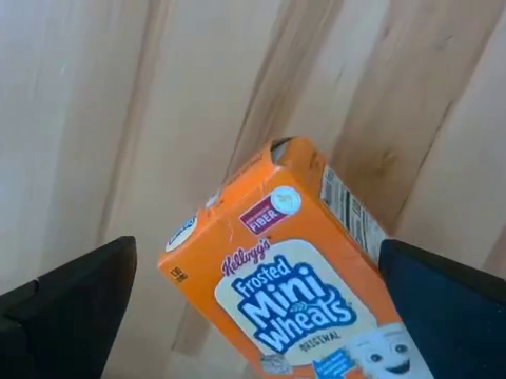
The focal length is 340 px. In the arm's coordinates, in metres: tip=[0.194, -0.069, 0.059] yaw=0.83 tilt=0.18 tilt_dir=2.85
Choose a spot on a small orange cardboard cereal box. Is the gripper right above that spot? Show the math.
Small orange cardboard cereal box: pixel (293, 275)
Spot straight below the gripper: (260, 252)
Error right in the image ≈ 0.011 m
Error up in the image ≈ -0.006 m
Image right, in the arm's axes = (cos(yaw), sin(yaw)) = (cos(0.83), sin(0.83)) = (0.675, 0.738)
Image up, in the arm's axes = (-sin(yaw), cos(yaw)) = (-0.738, 0.675)
Move = error right × image right + error up × image up = 0.011 × (0.675, 0.738) + (-0.006) × (-0.738, 0.675) = (0.012, 0.004) m
Goal = tip + move = (0.194, -0.069) + (0.012, 0.004) = (0.206, -0.065) m
Distance to move = √(0.012² + 0.004²) = 0.013 m
Lined up (within 0.02 m)? 0.013 < 0.02, so yes
